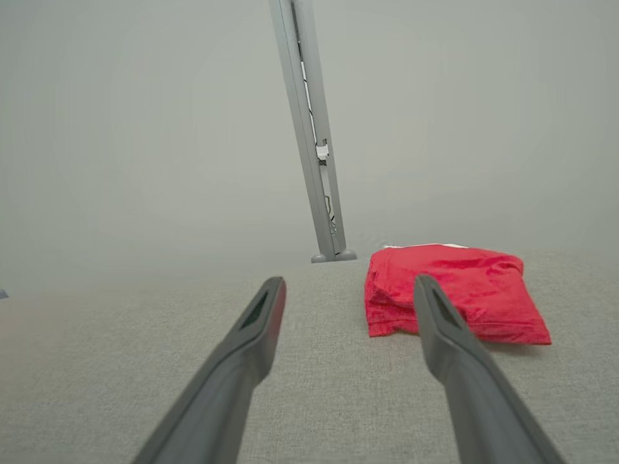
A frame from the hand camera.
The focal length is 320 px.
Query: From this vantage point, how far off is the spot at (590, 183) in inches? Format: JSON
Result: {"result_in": 24.1}
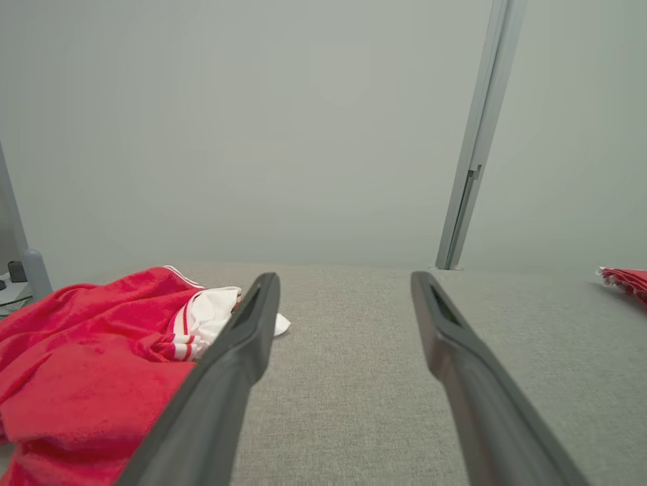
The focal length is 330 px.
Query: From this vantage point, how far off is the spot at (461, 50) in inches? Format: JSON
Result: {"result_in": 25.7}
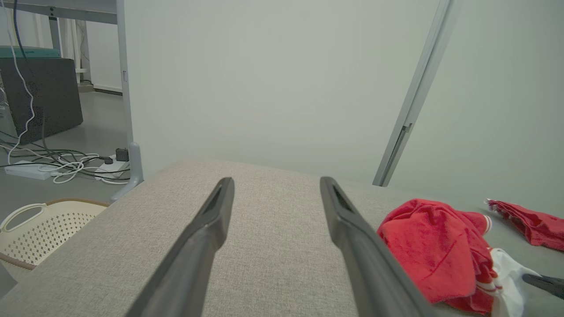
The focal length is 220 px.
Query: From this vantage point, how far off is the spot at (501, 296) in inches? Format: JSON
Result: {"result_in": 8.4}
